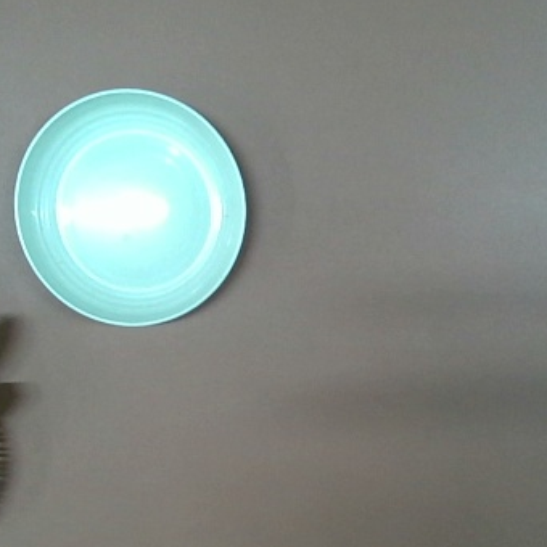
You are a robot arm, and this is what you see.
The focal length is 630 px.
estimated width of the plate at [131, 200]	19.8cm
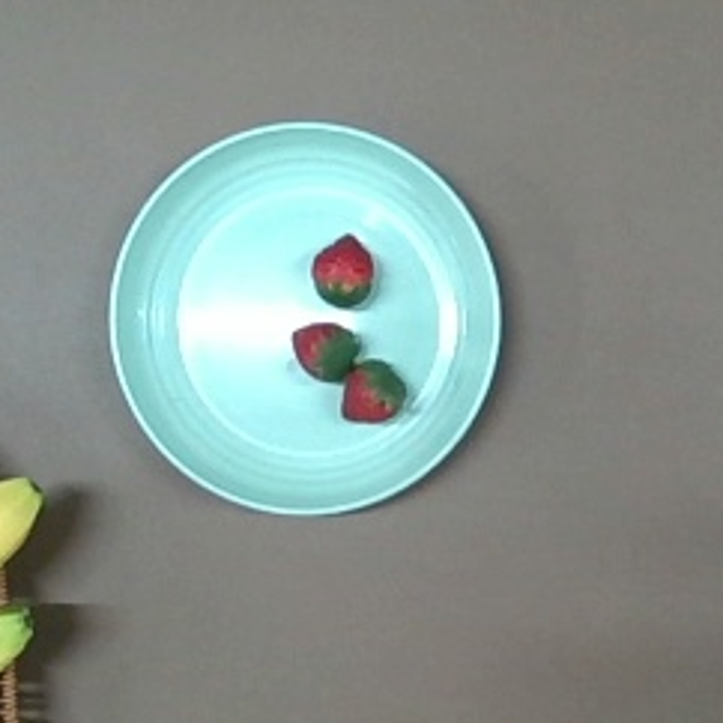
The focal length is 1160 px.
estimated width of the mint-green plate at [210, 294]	19.8cm
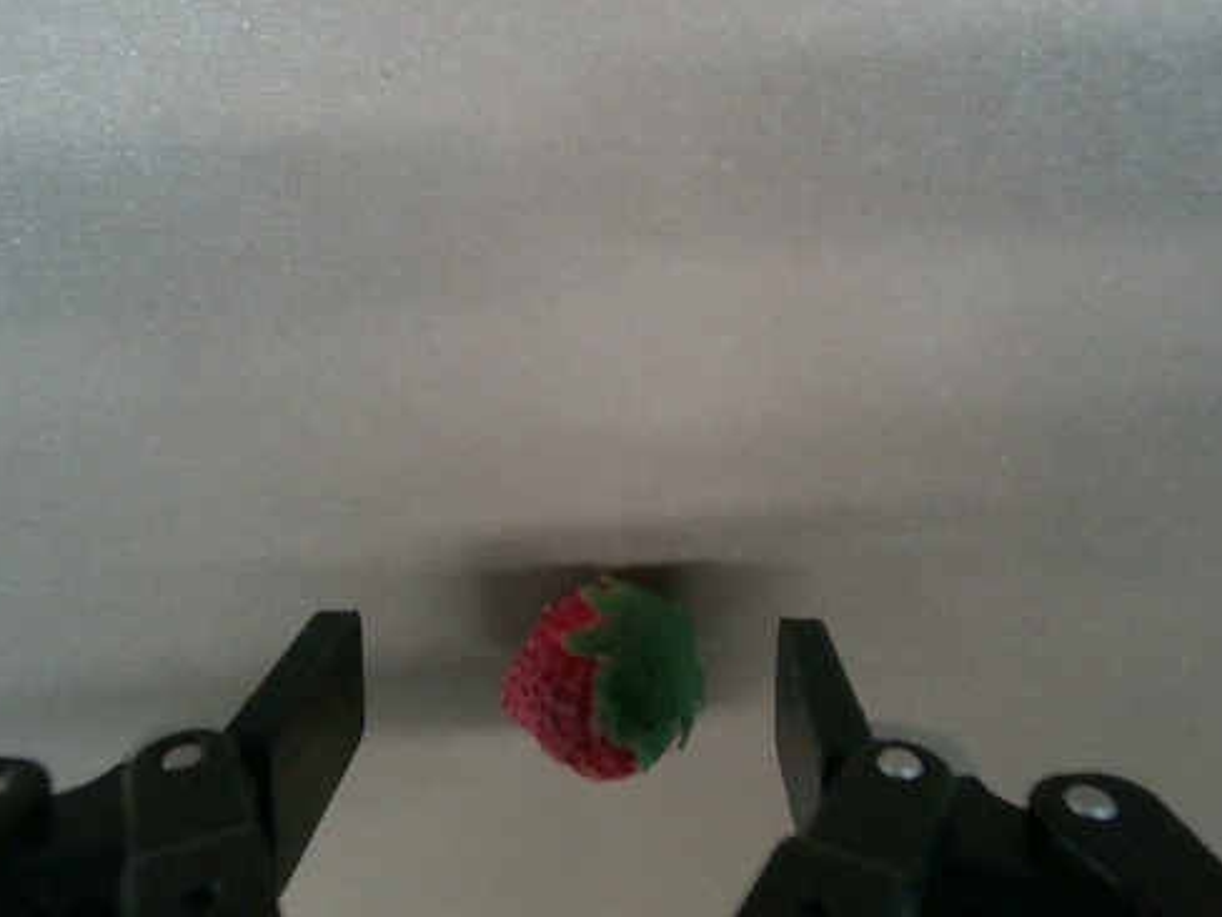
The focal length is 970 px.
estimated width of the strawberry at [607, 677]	3.0cm
